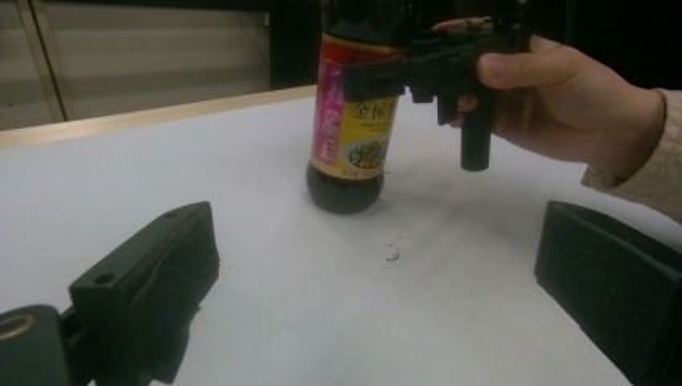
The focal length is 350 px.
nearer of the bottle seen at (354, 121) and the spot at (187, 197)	The bottle seen at (354, 121)
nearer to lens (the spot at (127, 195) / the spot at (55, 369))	The spot at (55, 369)
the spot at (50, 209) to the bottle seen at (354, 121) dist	8.9 inches
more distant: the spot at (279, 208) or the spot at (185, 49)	The spot at (185, 49)
